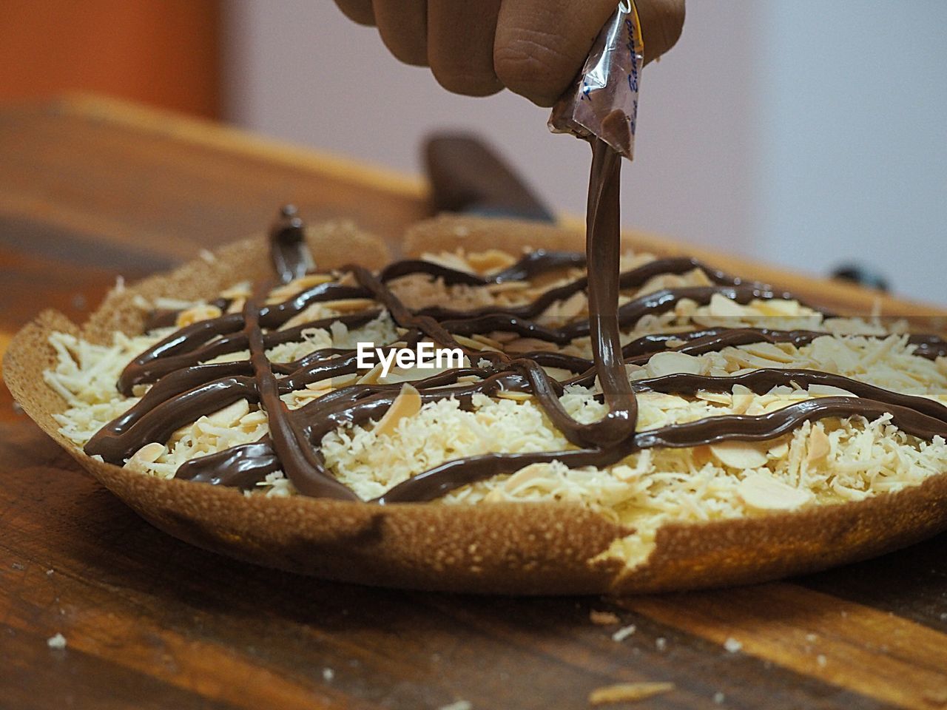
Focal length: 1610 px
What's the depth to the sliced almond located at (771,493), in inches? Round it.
15 in.
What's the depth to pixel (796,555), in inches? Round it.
15 in.
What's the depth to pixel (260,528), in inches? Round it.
15 in.
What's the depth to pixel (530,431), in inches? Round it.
16 in.
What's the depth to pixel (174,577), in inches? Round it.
16 in.
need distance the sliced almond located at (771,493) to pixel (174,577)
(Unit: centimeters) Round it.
15 cm.
